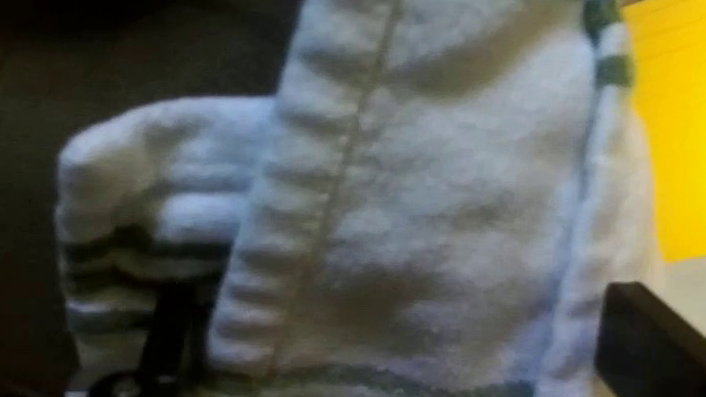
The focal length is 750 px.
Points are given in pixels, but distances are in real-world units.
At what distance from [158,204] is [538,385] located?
0.302ft

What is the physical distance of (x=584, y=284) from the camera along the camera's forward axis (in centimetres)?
16.4

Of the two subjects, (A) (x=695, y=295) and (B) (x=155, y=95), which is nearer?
(B) (x=155, y=95)

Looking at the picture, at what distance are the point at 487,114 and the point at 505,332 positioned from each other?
48 mm

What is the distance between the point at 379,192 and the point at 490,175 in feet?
0.08

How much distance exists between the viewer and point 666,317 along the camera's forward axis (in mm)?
145

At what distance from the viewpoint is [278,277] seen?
0.460 feet

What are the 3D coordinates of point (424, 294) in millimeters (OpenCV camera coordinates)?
(14, 19, 155)

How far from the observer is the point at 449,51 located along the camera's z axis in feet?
0.45

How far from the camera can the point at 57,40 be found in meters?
0.14

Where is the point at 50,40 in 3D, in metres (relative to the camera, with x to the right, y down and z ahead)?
(-0.058, -0.031, 0.140)

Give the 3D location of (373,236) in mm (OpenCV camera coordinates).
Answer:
(4, 7, 145)

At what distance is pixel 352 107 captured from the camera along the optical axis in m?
0.13

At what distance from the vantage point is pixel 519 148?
0.15m

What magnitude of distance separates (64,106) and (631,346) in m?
0.12

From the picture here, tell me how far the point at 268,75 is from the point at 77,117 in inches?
1.53

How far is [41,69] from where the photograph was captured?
14.1 centimetres

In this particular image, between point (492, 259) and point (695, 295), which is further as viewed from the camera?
point (695, 295)

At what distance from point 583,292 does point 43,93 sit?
11.8cm

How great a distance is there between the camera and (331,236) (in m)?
0.14
